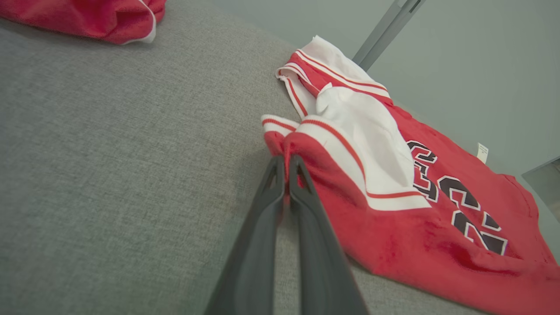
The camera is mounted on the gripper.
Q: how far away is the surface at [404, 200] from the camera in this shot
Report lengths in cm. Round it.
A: approx. 17 centimeters
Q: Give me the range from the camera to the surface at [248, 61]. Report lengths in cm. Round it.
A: approx. 23 centimeters
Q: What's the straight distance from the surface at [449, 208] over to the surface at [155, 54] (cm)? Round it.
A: approx. 31 centimeters
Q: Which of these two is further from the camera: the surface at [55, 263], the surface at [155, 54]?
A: the surface at [155, 54]
